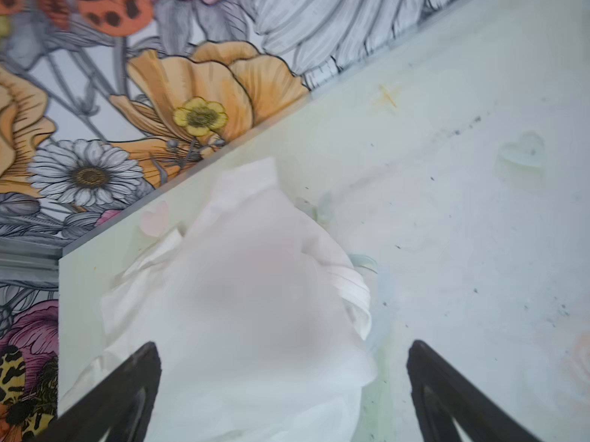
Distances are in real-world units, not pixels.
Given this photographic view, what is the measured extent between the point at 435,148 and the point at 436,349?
0.18 m

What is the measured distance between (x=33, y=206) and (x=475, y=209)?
53.1 centimetres

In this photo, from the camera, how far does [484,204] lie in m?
0.24

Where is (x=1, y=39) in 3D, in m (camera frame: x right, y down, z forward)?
(-0.233, -0.135, 0.188)

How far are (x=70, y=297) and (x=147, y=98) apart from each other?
0.30m

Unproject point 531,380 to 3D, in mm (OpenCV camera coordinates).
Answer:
(176, 111, 198)

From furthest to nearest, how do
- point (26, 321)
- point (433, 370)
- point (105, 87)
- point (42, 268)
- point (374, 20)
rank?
1. point (42, 268)
2. point (26, 321)
3. point (374, 20)
4. point (105, 87)
5. point (433, 370)

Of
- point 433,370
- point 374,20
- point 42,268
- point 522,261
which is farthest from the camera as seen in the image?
point 42,268

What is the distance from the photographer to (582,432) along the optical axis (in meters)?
0.18

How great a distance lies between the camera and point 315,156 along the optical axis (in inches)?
11.90

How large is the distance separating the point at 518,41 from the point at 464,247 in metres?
0.21

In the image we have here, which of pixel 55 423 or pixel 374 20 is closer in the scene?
pixel 55 423

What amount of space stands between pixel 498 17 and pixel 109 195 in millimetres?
537

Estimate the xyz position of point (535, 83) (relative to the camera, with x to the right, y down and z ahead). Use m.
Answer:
(0.234, -0.125, 0.250)

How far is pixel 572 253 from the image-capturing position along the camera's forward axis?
0.688 feet

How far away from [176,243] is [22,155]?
0.19 m

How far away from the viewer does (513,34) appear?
269mm

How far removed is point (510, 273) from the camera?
21.8 centimetres

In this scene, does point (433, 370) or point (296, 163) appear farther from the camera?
point (296, 163)

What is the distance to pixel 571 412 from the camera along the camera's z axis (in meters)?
0.19

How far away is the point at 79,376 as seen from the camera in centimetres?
31.3

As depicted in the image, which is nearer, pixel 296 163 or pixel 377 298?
pixel 377 298

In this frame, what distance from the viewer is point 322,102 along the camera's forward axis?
0.32m
